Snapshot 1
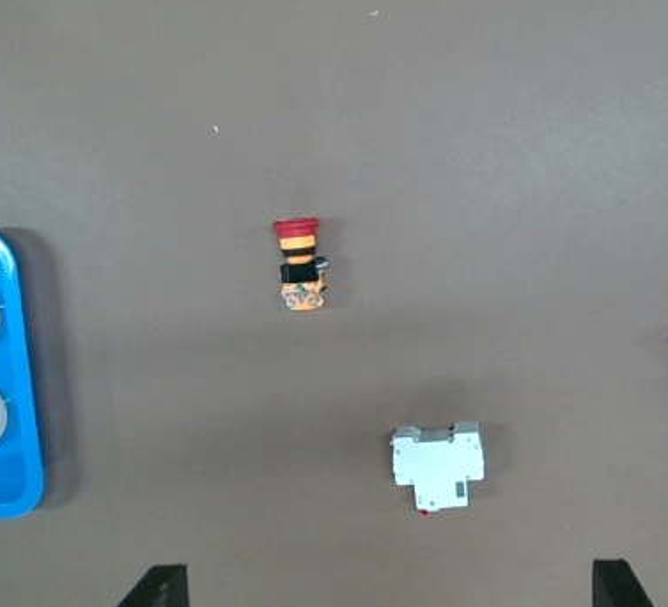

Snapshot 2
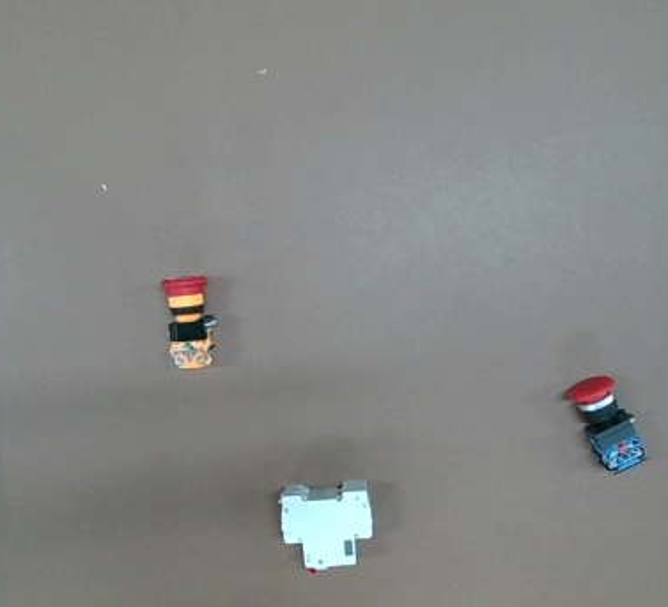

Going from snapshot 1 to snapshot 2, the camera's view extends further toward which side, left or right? right
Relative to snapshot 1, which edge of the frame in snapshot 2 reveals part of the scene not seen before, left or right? right
